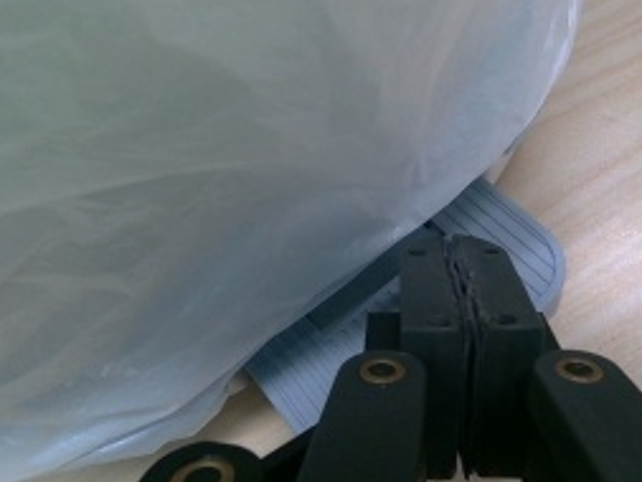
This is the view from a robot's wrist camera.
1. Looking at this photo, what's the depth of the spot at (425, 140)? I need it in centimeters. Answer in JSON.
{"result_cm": 8.4}
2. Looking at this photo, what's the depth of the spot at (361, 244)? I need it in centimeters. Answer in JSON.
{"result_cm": 9.6}
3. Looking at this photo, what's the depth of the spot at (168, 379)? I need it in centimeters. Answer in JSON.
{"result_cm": 9.4}
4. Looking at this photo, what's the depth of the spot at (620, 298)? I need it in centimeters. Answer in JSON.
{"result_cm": 11.1}
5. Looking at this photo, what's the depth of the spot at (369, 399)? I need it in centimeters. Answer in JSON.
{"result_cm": 6.4}
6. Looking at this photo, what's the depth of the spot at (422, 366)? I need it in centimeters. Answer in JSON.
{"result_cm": 6.9}
